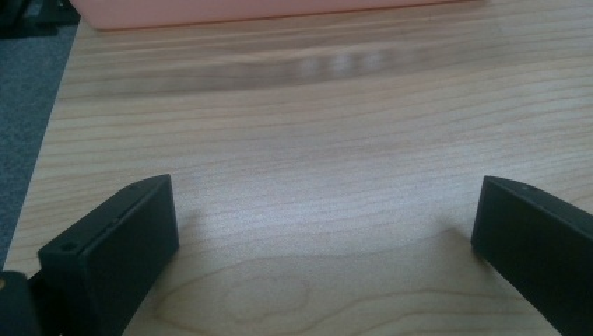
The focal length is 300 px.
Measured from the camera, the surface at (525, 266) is 6.9 centimetres away.
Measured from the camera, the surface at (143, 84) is 12.6 centimetres away.
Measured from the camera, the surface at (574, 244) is 5.8 centimetres away.
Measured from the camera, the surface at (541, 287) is 6.6 centimetres away.
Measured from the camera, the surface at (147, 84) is 12.6 centimetres away.
